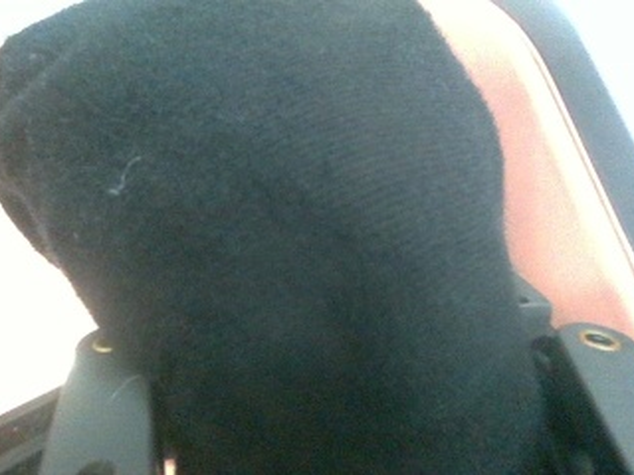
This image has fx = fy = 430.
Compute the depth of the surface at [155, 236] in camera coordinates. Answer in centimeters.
6.1 cm
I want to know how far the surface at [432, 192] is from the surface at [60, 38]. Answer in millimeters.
58 mm
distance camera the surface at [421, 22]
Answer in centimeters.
6.3 cm
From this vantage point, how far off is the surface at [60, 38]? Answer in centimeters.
6.0 cm
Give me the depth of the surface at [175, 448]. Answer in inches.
2.7 in
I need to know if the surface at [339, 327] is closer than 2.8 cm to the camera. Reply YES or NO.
NO
